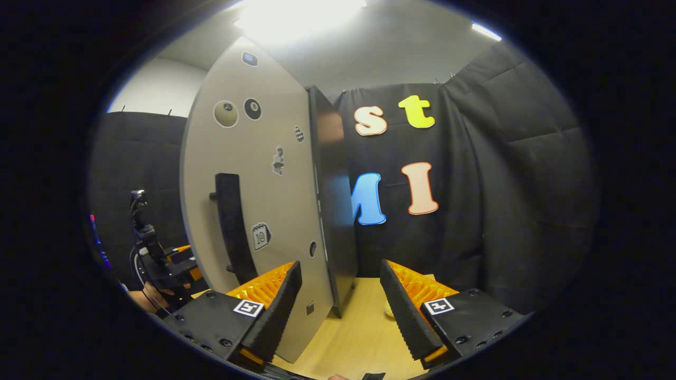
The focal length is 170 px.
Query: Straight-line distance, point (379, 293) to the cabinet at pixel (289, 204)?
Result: approx 22.4 inches
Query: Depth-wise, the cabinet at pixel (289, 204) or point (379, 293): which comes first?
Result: It looks like the cabinet at pixel (289, 204) is nearer.
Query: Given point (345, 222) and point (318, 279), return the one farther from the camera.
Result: It's point (345, 222).
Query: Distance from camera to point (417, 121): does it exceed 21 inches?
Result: Yes.
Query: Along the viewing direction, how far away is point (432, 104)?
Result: Around 28.7 inches.
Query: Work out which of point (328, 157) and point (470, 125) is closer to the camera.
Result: Point (328, 157) is closest.
